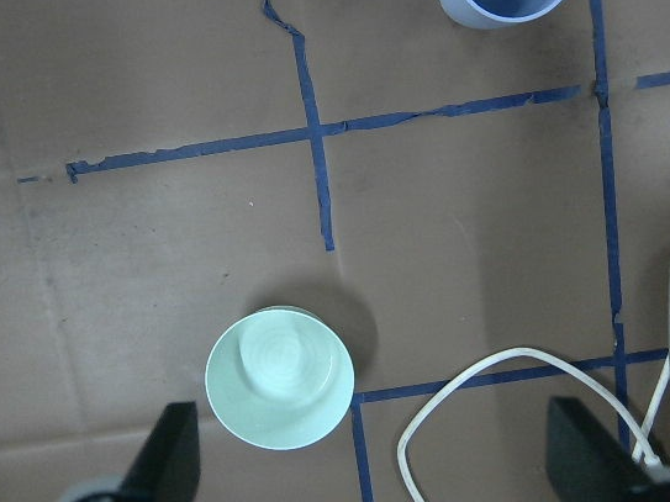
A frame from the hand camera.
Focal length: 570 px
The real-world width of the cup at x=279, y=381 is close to 5 inches.
